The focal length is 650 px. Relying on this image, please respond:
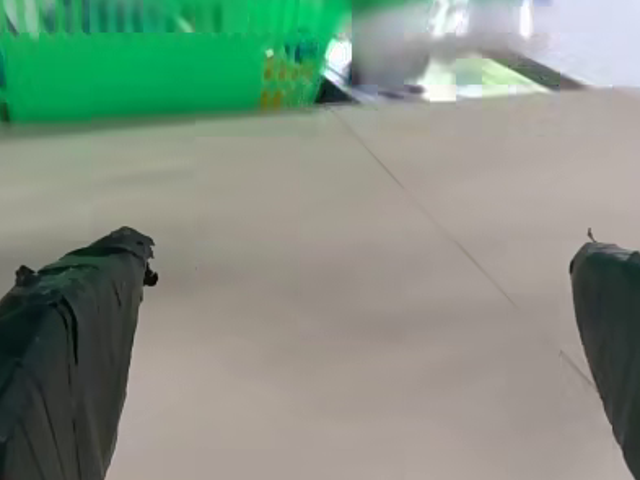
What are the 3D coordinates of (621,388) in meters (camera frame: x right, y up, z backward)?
(0.040, -0.020, -0.087)

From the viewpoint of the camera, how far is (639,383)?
3.24 inches

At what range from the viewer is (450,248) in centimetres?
41.9

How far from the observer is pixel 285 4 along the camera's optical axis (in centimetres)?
53.0

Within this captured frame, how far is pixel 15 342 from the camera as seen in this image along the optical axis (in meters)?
0.06

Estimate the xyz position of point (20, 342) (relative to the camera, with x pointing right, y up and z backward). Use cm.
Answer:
(-3.0, -1.0, -6.4)

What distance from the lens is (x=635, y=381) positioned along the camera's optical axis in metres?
0.08

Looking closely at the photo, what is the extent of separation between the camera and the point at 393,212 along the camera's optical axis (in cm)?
44.6

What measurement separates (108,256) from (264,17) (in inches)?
18.90

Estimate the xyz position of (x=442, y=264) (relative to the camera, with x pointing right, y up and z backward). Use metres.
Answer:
(0.075, -0.015, -0.401)

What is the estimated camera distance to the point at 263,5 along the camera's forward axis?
0.52 metres

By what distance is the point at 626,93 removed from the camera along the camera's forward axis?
75.6 cm

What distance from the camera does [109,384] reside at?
3.31 inches
